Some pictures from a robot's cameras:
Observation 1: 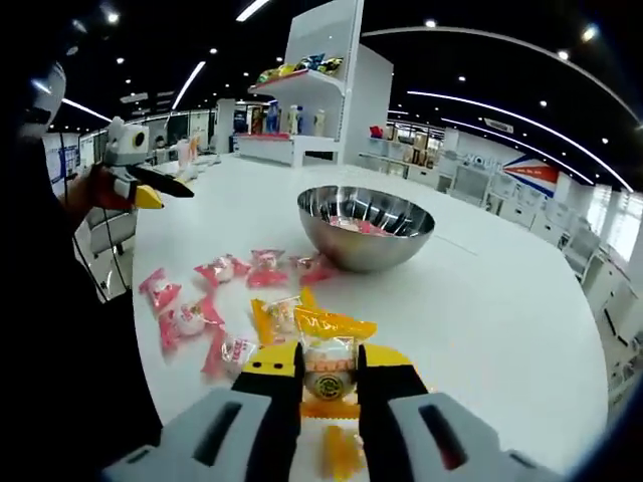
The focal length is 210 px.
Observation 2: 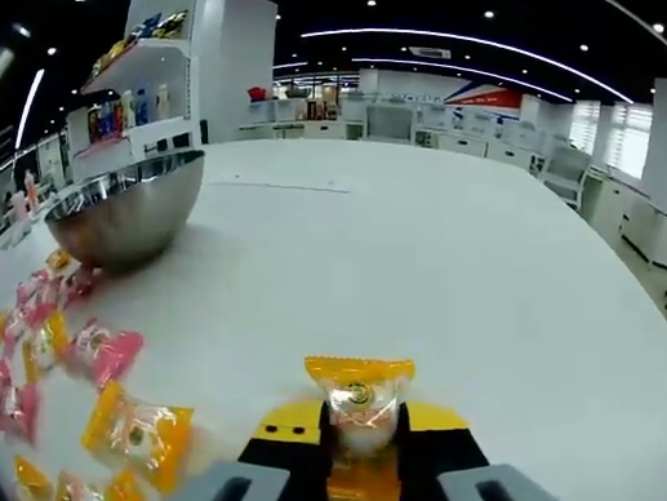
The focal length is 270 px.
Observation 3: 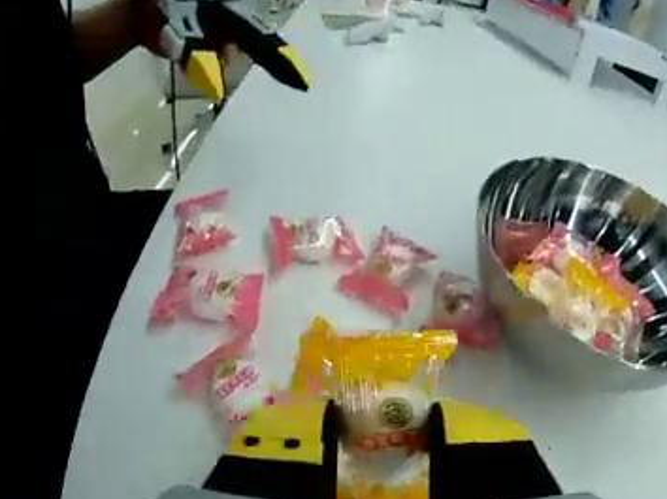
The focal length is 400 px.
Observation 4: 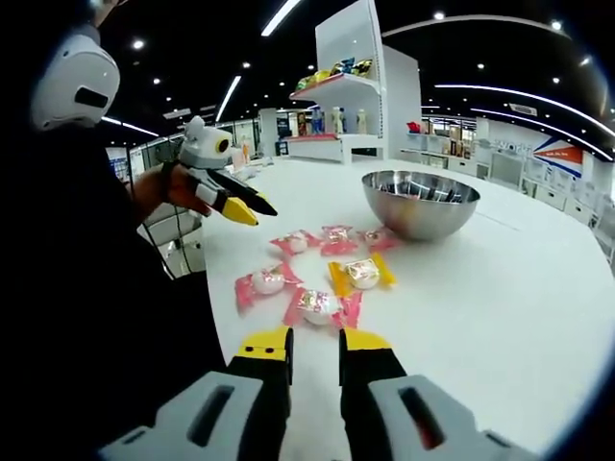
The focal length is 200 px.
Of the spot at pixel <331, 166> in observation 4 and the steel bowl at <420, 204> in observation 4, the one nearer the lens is the steel bowl at <420, 204> in observation 4.
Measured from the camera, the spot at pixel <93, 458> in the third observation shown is 0.18 meters away.
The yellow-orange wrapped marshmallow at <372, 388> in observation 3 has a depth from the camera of 0.11 meters.
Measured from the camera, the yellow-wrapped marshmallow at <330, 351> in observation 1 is 0.10 meters away.
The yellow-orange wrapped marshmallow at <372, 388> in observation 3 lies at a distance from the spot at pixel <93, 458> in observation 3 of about 0.19 meters.
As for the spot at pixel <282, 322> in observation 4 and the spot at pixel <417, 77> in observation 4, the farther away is the spot at pixel <417, 77> in observation 4.
